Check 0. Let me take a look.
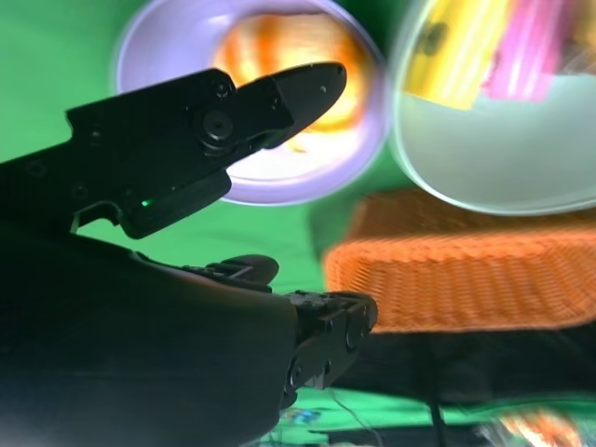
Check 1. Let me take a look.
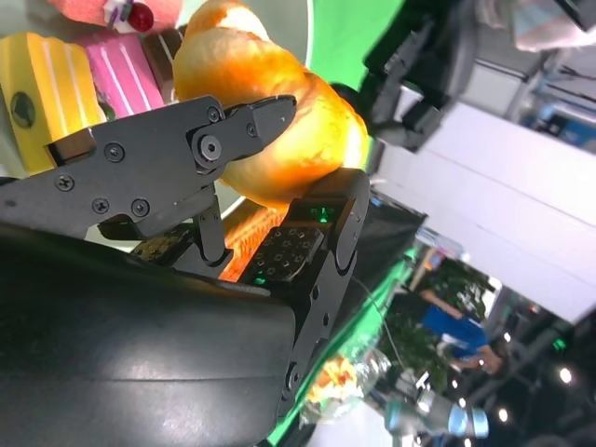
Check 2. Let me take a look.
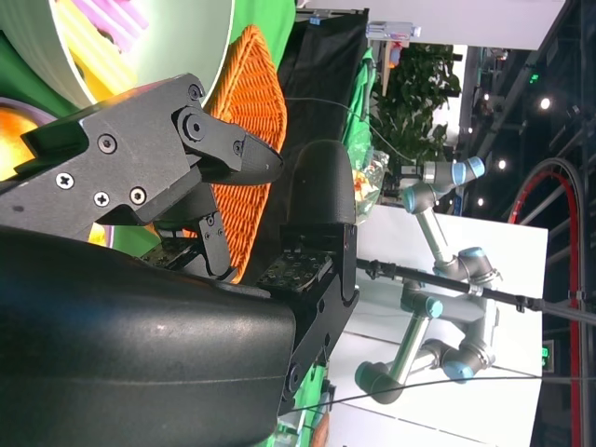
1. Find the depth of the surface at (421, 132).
172.5 inches
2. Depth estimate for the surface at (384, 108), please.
174.8 inches
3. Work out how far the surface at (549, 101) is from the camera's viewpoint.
188.3 inches
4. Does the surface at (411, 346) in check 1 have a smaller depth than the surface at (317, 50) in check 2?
no
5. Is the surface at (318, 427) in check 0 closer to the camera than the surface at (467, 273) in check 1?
yes
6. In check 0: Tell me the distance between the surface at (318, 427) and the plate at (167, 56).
42.5 inches
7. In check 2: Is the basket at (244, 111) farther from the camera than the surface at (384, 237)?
no
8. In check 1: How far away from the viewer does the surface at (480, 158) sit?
95.0 inches
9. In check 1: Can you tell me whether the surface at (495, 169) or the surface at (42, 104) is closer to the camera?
the surface at (42, 104)
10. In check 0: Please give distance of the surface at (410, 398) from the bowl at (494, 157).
27.4 inches
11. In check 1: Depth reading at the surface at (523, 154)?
88.7 inches
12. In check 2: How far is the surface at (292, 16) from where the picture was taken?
29.9 inches
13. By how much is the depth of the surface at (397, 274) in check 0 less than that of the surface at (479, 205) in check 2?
193.8 inches
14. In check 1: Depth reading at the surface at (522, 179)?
91.0 inches
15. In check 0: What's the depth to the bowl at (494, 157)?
10.1 inches
